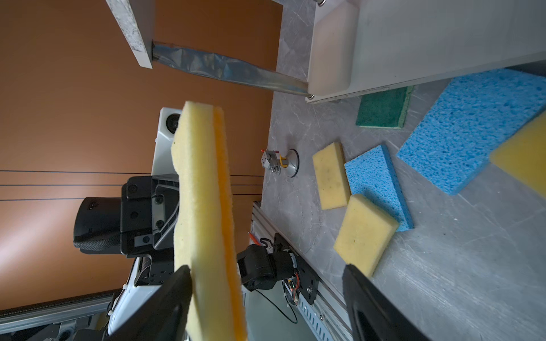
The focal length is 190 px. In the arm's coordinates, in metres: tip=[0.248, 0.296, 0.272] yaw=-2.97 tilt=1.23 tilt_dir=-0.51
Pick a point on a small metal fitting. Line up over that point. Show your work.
Small metal fitting: at (281, 162)
Going straight down, the gripper lands at: (487, 234)
Error right in the image ≈ -0.345 m
Error up in the image ≈ 0.129 m
Image right, in the arm's axes = (cos(yaw), sin(yaw)) = (cos(-2.97), sin(-2.97)) = (-0.985, -0.171)
Image up, in the arm's axes = (-sin(yaw), cos(yaw)) = (0.171, -0.985)
Move = error right * image right + error up * image up = -0.345 * (-0.985, -0.171) + 0.129 * (0.171, -0.985) = (0.362, -0.068) m
Goal = tip + move = (0.248, 0.296) + (0.362, -0.068) = (0.610, 0.228) m
Length of the move = sqrt(0.362^2 + (-0.068)^2) = 0.368 m
Already lined up (within 0.02 m)? 0.368 >= 0.02, so no
